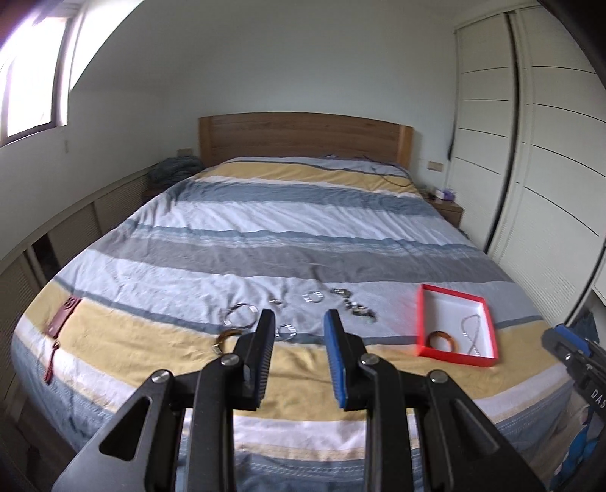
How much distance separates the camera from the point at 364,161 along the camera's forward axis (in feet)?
5.57

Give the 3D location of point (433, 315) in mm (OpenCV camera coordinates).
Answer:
(330, 150, 496)

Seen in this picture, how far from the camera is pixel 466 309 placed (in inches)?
19.78

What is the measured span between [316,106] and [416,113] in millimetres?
910

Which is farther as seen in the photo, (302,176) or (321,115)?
(321,115)

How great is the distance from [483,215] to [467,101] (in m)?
1.08

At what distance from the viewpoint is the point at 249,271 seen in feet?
2.04

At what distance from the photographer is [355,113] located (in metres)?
1.68

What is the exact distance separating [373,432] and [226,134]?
2.12 metres

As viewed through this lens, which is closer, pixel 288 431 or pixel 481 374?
pixel 288 431

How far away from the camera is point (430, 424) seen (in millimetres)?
48

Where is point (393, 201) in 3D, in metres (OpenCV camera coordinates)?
(0.549, -0.313, 1.268)

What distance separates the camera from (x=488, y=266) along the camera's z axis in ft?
2.25

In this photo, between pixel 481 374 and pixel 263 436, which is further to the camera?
pixel 481 374

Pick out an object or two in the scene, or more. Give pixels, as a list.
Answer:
- amber bangle (445, 337)

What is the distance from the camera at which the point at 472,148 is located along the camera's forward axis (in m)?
1.43

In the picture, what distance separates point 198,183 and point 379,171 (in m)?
1.29

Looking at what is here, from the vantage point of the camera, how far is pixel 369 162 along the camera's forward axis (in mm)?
1677
